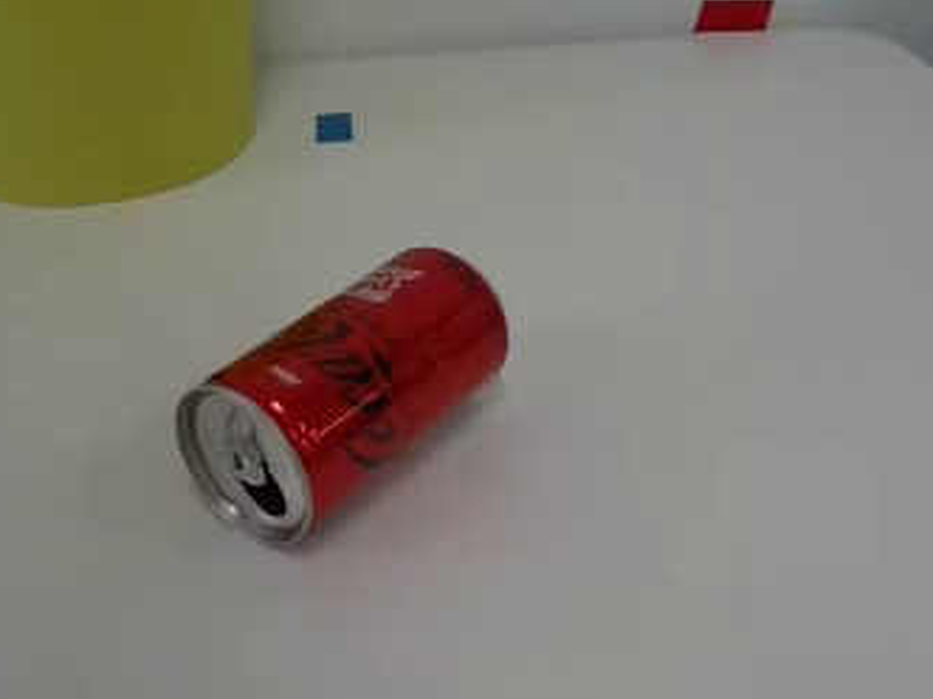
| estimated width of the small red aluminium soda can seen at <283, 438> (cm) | 4.9 |
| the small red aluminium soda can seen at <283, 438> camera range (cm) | 29.7 |
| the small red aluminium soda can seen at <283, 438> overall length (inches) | 4.4 |
